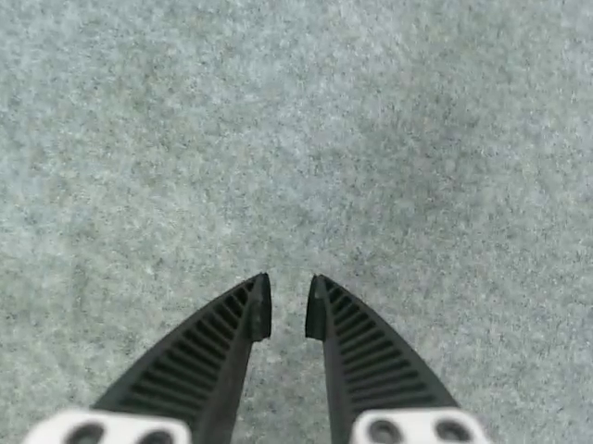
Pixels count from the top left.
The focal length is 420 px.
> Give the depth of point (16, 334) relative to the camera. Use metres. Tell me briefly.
Relative to the camera, point (16, 334) sits at a depth of 0.241 metres.
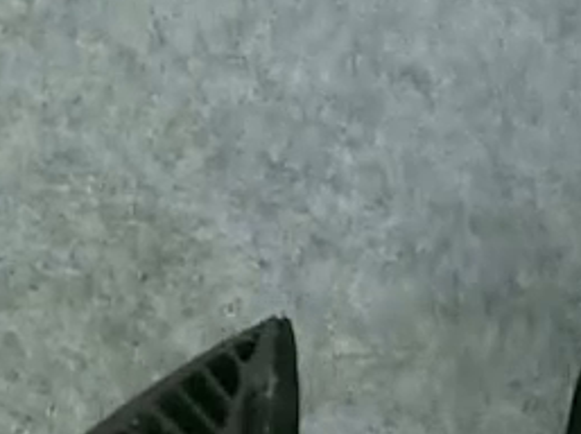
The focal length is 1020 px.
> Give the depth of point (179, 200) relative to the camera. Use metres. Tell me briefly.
Relative to the camera, point (179, 200) sits at a depth of 0.292 metres.
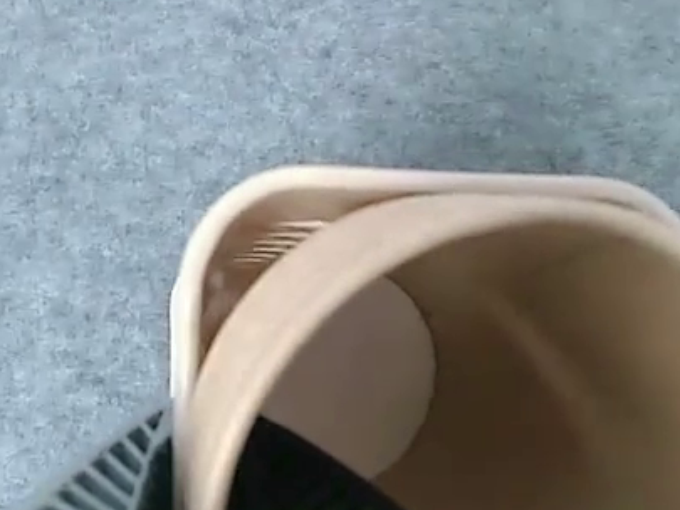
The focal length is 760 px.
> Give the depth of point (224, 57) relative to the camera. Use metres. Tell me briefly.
Relative to the camera, point (224, 57) sits at a depth of 0.246 metres.
